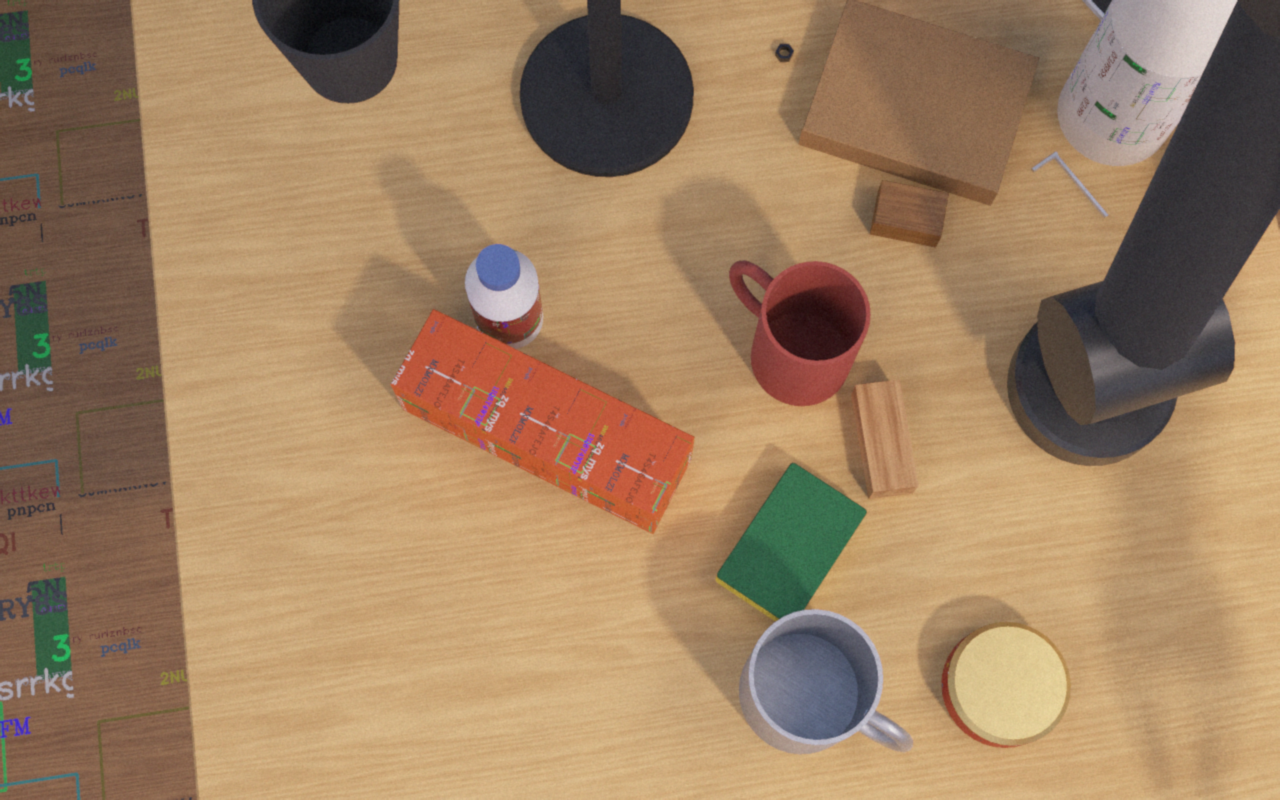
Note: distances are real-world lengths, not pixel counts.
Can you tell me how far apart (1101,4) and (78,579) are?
53.37 inches

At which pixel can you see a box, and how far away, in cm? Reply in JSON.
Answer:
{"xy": [543, 421], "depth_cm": 118.2}

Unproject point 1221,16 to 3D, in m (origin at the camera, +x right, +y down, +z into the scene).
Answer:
(0.370, -0.244, 1.084)

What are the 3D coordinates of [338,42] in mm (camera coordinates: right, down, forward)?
(-185, -220, 1048)

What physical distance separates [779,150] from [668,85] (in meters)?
0.099

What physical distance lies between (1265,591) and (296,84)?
82.0 cm

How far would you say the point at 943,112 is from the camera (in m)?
1.292

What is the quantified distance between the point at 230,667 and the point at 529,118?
0.465 m

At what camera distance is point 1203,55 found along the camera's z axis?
113.2cm

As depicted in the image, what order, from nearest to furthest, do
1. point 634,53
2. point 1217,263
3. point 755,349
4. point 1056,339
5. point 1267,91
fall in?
point 1267,91, point 1217,263, point 1056,339, point 755,349, point 634,53

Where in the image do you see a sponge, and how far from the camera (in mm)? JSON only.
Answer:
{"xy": [790, 544], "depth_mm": 1209}

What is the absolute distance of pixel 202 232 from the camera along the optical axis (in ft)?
4.246

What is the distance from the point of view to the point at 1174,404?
123.0cm

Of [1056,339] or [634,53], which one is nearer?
[1056,339]

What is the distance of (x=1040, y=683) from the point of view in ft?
3.855

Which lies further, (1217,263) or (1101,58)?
(1101,58)

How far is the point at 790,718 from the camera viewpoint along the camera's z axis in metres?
1.199

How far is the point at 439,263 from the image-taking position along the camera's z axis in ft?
4.229

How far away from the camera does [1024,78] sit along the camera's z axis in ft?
4.264
